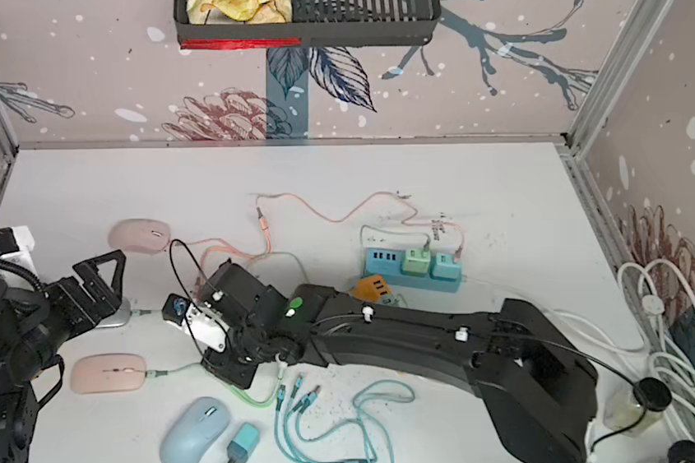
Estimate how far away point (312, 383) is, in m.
0.905
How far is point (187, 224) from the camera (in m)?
1.103
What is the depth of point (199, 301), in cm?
69.7
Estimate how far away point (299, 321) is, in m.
0.635
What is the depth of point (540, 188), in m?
1.167
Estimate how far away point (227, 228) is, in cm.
108.4
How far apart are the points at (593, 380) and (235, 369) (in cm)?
41.5
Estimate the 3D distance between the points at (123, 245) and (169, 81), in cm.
33.9
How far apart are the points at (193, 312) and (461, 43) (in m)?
0.720
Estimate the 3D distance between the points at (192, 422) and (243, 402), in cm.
8.3
